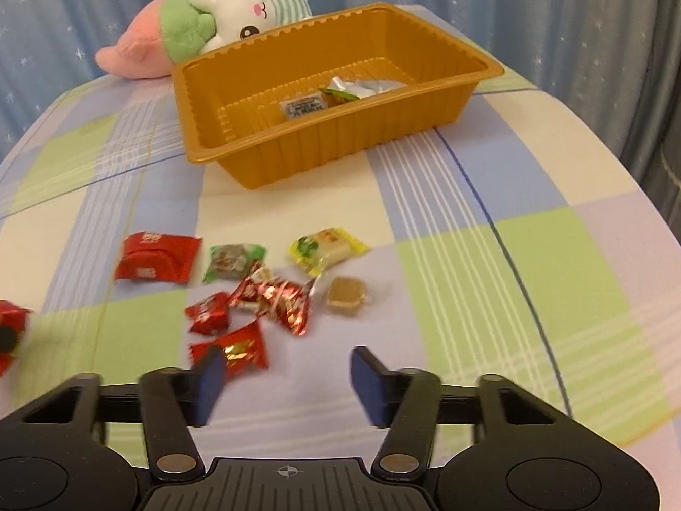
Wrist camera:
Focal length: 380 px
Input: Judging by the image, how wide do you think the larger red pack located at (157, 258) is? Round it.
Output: 3 centimeters
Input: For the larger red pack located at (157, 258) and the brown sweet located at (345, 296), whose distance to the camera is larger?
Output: The larger red pack
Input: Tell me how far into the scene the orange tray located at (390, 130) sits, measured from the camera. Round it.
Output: 30 centimeters
